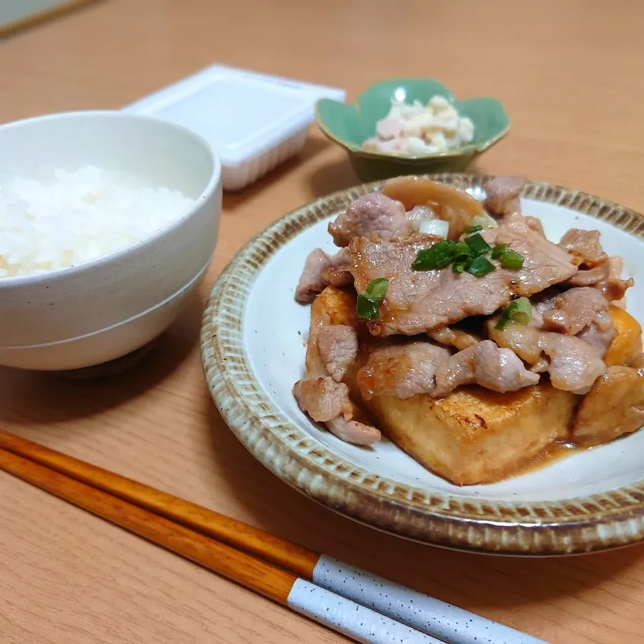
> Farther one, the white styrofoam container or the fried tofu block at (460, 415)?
The farther one is the white styrofoam container.
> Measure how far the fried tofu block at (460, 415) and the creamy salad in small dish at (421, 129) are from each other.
roughly 20.2 centimeters
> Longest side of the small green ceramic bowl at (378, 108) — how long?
I'd put the small green ceramic bowl at (378, 108) at 10.0 centimeters.
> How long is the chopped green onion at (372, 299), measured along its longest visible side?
Approximately 1.6 centimeters.
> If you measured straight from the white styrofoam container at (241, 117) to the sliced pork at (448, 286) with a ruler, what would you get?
23.4 centimeters
